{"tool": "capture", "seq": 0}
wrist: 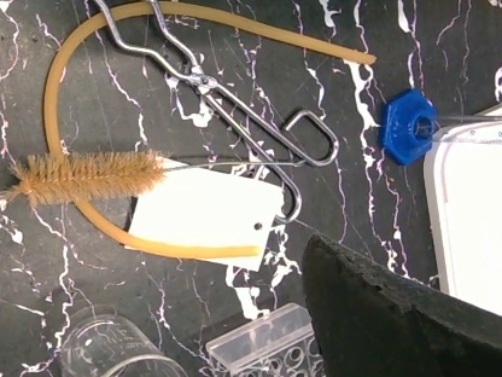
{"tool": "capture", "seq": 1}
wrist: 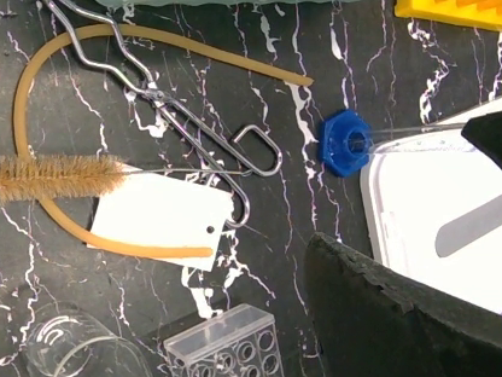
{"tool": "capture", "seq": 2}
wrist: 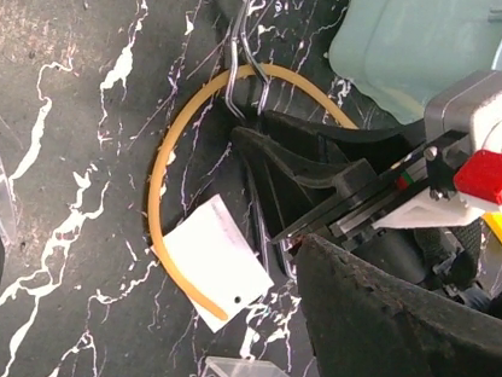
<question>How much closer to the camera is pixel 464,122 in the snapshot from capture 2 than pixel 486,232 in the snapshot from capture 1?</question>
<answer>0.358 m</answer>
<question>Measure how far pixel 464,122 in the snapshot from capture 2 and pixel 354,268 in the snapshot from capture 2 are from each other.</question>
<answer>0.122 m</answer>
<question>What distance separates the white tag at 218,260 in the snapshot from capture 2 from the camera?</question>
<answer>0.384 m</answer>
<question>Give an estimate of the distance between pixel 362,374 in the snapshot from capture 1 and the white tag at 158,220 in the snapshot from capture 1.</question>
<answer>0.259 m</answer>
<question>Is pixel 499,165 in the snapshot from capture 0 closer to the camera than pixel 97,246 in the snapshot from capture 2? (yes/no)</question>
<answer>no</answer>
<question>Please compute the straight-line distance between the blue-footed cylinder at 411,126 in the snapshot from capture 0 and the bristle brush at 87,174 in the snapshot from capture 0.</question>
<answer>0.253 m</answer>
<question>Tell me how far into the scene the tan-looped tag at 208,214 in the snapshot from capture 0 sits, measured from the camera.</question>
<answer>0.336 m</answer>
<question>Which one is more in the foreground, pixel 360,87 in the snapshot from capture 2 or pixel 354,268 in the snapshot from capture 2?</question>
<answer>pixel 354,268 in the snapshot from capture 2</answer>
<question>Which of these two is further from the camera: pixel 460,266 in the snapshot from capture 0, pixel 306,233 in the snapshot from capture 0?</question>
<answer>pixel 460,266 in the snapshot from capture 0</answer>
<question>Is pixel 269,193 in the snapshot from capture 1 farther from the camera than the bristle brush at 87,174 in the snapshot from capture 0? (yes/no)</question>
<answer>yes</answer>
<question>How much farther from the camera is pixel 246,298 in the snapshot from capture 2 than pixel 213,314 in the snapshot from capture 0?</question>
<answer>0.055 m</answer>
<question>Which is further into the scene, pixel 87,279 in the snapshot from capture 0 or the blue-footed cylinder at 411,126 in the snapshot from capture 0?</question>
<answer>the blue-footed cylinder at 411,126 in the snapshot from capture 0</answer>
